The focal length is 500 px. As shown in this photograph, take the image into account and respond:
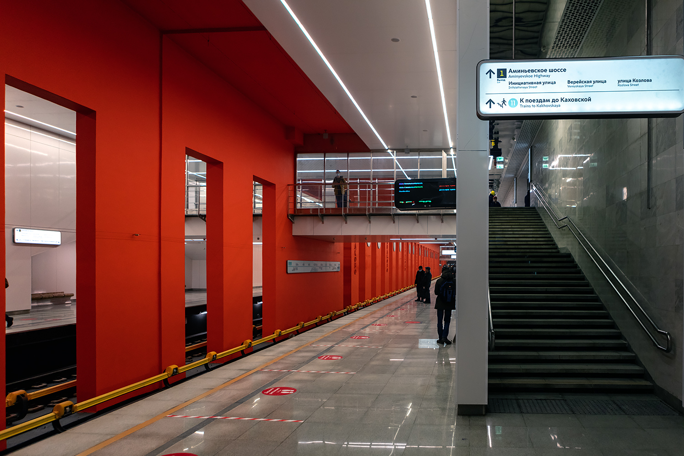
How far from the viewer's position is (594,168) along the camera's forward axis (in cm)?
866

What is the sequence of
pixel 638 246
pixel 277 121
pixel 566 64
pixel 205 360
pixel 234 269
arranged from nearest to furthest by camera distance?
1. pixel 566 64
2. pixel 638 246
3. pixel 205 360
4. pixel 234 269
5. pixel 277 121

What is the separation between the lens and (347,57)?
7.88 m

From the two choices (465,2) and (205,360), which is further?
(205,360)

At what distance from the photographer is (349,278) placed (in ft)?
65.6

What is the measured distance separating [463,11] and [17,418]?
7.40 metres

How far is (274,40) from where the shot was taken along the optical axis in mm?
8281

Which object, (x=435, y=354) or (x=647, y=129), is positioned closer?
(x=647, y=129)

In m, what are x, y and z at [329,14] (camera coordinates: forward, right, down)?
(6.48, -0.16, -2.79)

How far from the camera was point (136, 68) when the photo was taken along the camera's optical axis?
23.5ft

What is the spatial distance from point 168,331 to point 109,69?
3.94 metres

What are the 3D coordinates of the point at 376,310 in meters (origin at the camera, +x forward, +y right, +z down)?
(19.02, 1.34, 3.17)

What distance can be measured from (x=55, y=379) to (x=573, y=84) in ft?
31.6

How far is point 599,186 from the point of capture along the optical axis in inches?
330

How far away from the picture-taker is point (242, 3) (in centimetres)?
702

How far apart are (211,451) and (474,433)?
2497 mm

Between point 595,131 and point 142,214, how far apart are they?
755 cm

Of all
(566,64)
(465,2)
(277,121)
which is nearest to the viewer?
(566,64)

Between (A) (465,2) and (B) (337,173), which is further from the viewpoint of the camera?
(B) (337,173)

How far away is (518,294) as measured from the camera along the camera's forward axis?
887 cm

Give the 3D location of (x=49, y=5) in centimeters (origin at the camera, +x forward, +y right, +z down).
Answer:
(557, -328, -250)

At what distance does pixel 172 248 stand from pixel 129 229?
107 cm

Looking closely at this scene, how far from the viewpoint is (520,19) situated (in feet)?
34.8
